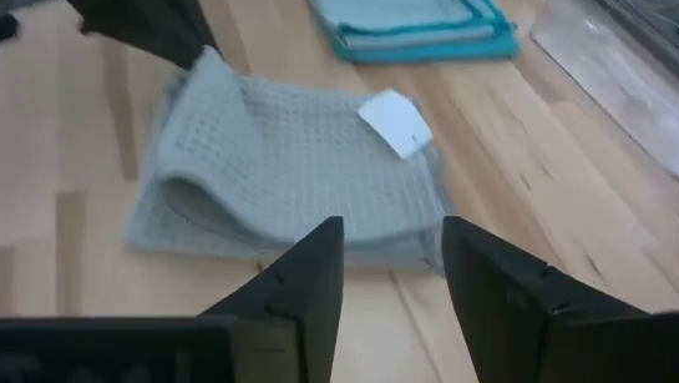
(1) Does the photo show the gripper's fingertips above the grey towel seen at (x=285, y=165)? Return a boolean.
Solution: false
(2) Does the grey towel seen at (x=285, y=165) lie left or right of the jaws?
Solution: left
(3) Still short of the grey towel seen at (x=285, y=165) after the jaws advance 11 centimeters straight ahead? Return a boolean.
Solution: true
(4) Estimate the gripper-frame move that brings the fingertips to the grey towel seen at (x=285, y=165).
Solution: left: 5.8 centimeters, down: 4.3 centimeters and forward: 15.8 centimeters
